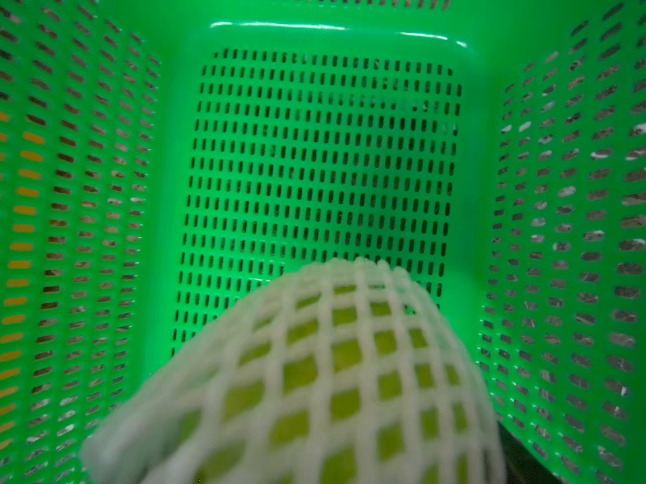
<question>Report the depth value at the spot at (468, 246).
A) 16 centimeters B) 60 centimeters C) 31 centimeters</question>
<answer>A) 16 centimeters</answer>
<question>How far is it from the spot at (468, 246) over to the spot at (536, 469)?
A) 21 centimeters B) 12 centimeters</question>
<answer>B) 12 centimeters</answer>
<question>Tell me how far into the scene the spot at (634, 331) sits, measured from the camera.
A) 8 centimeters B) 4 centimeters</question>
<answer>A) 8 centimeters</answer>
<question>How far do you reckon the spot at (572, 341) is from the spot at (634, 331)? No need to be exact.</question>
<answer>2 centimeters</answer>
